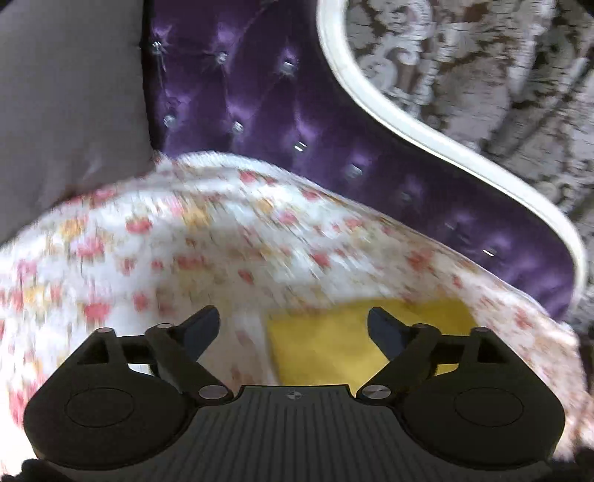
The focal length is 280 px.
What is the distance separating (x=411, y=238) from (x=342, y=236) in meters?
0.12

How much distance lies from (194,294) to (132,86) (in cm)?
22.3

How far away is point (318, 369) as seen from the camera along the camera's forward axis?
185 mm

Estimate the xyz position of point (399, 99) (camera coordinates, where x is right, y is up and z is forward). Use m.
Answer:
(0.169, 0.236, 0.370)

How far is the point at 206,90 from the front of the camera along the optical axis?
329mm

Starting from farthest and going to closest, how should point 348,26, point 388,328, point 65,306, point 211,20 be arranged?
1. point 348,26
2. point 211,20
3. point 65,306
4. point 388,328

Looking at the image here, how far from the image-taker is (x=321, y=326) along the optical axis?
0.22 metres

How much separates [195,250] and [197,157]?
0.19 metres

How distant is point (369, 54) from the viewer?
13.14 inches

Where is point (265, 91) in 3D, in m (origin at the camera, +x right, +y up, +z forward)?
(-0.038, 0.218, 0.339)

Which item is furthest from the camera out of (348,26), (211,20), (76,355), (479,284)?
(479,284)

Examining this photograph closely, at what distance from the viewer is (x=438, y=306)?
0.29m

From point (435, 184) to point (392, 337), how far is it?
0.35 metres

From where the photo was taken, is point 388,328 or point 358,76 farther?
point 358,76

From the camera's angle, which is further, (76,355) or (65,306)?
(65,306)

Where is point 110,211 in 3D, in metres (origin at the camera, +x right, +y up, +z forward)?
(-0.170, 0.034, 0.216)

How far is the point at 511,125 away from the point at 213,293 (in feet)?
1.71

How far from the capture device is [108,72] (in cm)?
17.9

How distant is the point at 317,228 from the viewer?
322 millimetres

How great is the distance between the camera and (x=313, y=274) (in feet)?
0.86

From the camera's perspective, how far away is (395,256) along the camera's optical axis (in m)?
0.33

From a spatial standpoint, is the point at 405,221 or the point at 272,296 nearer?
the point at 272,296

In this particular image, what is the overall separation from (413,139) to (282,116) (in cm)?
20.2
